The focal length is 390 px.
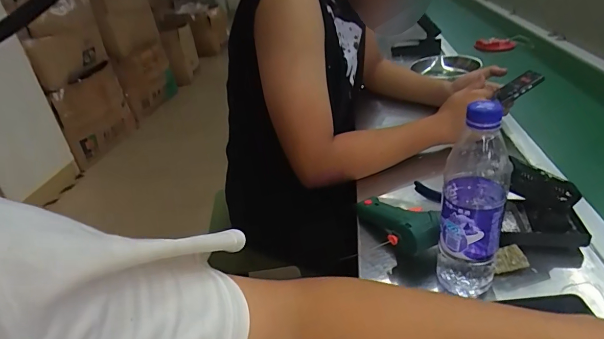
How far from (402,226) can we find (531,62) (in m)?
1.123

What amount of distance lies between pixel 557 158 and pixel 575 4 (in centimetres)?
52.7

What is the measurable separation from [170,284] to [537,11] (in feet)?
5.422

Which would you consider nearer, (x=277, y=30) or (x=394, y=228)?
(x=394, y=228)

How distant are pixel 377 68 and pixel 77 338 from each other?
977 millimetres

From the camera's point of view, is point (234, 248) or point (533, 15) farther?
point (533, 15)

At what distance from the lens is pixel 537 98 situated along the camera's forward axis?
4.403ft

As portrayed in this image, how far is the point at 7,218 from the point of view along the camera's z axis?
0.538 ft

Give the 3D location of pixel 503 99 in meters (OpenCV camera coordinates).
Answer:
(0.413, -0.143, 0.799)

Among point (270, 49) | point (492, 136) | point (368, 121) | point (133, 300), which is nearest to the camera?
point (133, 300)

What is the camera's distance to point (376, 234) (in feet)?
1.828

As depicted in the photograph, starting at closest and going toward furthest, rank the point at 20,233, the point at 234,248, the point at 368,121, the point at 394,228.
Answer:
the point at 20,233
the point at 234,248
the point at 394,228
the point at 368,121

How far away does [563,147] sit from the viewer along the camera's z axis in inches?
51.27

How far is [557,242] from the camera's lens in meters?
0.504

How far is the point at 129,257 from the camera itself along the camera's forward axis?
194 millimetres

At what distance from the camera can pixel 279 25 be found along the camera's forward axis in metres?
0.659

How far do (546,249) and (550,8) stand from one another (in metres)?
1.229

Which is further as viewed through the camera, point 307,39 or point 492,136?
point 307,39

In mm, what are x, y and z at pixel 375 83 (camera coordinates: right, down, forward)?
(194, -228, 1030)

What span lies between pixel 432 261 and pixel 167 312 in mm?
385

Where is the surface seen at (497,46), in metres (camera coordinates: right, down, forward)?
(0.670, -0.423, 1.333)

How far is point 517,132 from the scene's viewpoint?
0.802 meters

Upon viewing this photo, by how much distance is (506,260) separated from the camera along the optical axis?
491mm
